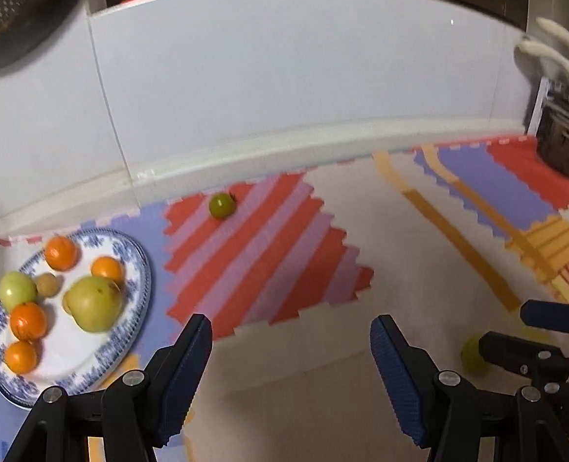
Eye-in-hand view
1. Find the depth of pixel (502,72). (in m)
Relative to the camera, pixel (502,72) sits at a depth of 0.372 m.
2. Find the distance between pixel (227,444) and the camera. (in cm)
From where the picture was taken, pixel (227,444) is about 15.6 cm away.
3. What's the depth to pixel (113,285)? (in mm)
The distance between the lens and pixel (113,285) is 221 mm.
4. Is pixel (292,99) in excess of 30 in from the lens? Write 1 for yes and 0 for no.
0
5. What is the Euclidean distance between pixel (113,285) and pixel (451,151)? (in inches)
From pixel (113,285) to pixel (451,151) it is 19.0 in.
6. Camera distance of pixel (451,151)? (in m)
Seen from the camera, pixel (451,151) lies at a depth of 0.413 m.
